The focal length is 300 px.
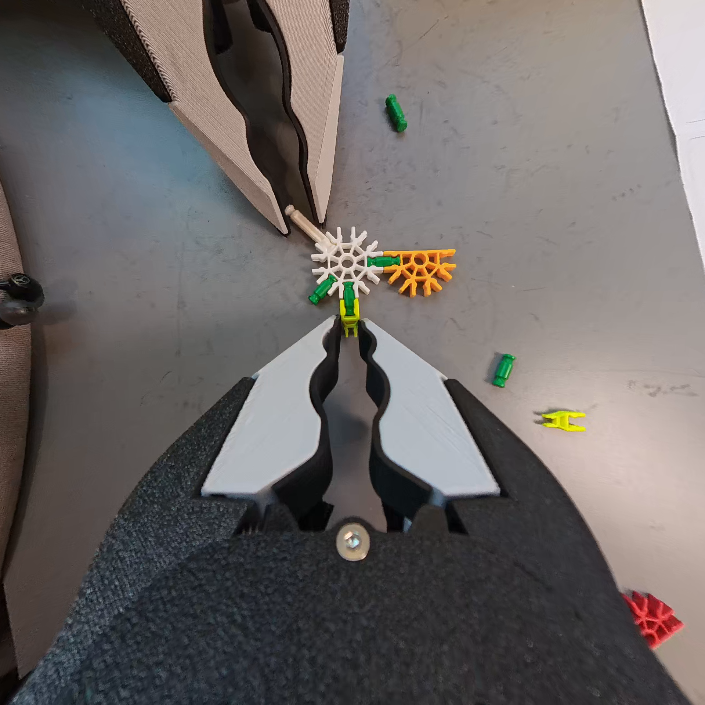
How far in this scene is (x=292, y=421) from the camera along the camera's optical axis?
0.08 meters

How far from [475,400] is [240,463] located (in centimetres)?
6.7

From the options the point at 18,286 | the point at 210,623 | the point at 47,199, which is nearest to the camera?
the point at 210,623

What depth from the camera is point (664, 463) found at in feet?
0.51

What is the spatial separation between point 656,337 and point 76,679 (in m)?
0.24

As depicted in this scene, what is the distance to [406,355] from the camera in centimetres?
10.8

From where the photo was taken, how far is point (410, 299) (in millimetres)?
159

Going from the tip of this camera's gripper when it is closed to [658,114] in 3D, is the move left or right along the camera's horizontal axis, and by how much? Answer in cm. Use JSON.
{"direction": "right", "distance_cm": 16.9}

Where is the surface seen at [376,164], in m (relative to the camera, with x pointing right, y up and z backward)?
(0.013, 0.103, -0.162)

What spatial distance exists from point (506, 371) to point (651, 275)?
9.8 centimetres

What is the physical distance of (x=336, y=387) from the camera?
0.515 feet

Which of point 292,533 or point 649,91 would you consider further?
point 649,91

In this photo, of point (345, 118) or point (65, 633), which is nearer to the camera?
point (65, 633)

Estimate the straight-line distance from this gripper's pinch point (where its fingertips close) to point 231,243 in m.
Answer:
0.08

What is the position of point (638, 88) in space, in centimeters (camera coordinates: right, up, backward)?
(15.9, 14.7, -16.4)

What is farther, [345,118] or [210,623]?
[345,118]

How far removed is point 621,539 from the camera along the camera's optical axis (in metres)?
0.15

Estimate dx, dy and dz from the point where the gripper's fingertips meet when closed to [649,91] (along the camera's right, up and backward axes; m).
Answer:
(0.165, 0.131, -0.012)

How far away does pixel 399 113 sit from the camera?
157 millimetres

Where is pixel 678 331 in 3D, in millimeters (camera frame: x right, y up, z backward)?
(175, 11, -159)

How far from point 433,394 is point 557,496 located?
0.04 meters

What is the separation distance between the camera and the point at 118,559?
0.05m

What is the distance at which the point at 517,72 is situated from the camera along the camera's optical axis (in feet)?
0.54

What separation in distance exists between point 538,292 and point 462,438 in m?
0.12

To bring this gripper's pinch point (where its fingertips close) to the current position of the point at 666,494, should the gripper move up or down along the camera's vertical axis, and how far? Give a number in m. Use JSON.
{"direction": "down", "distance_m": 0.089}

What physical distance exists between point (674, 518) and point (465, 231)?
7.35 inches

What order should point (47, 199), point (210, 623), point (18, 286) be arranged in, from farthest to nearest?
point (47, 199)
point (18, 286)
point (210, 623)
